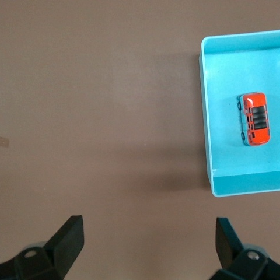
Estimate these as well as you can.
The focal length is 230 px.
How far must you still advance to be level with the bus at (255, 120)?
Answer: Along the tool axis, the bus at (255, 120) sits beyond the tool tip by 332 millimetres.
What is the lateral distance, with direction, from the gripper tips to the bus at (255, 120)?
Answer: The sideways correction needed to align the end effector with the bus at (255, 120) is 206 millimetres right.
